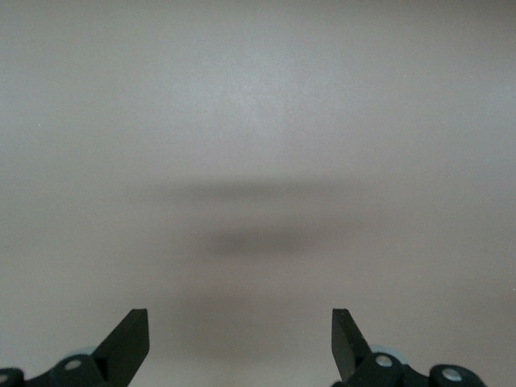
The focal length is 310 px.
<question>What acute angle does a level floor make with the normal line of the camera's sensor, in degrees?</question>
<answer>79</answer>
